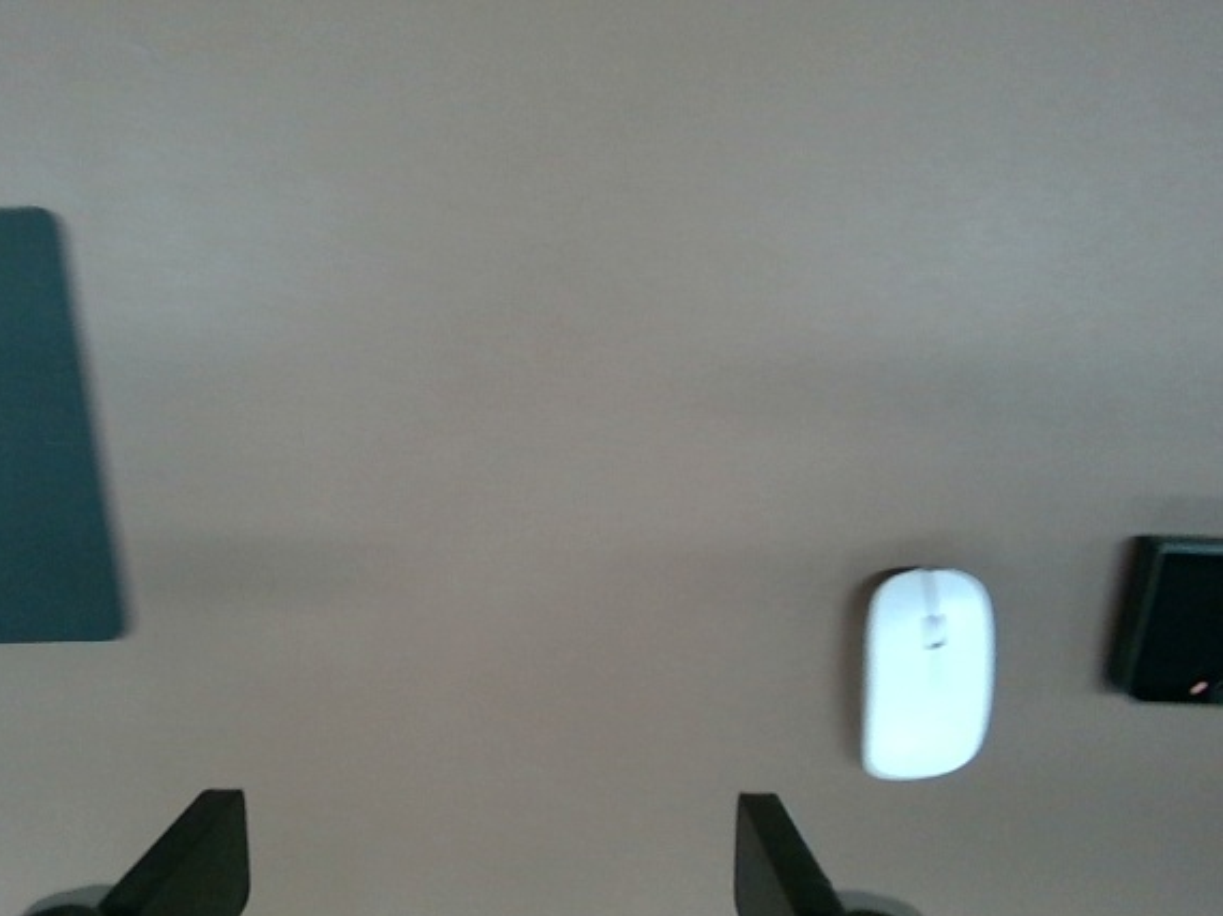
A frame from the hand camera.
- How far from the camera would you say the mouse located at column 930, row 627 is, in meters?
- Its depth is about 0.390 meters.
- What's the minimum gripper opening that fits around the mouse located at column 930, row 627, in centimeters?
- Close to 6.1 centimeters.
